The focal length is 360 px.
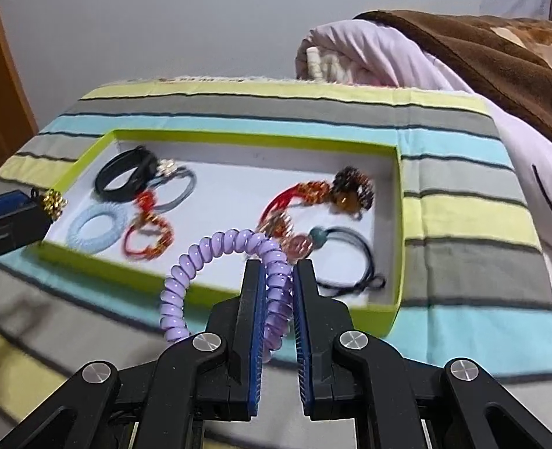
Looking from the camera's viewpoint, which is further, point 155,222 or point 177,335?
point 155,222

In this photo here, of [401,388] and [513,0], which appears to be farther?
[513,0]

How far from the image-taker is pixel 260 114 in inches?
15.26

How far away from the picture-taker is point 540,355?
16.5cm

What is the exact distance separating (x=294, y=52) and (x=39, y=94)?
107.6 cm

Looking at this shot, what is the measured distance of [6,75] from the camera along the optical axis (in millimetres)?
759

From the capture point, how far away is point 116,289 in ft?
0.766

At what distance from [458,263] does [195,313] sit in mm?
177

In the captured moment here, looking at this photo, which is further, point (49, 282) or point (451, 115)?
point (451, 115)

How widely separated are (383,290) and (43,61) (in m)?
1.455

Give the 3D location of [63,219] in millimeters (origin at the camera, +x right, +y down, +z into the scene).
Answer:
(-191, 0, 281)

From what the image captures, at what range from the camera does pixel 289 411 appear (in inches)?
6.77

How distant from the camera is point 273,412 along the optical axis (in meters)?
0.172

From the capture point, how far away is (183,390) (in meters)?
0.066

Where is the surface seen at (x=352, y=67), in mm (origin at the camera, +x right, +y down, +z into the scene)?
(145, -290, 614)

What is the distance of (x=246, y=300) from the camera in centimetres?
10.0

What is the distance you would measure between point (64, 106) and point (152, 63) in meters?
0.422
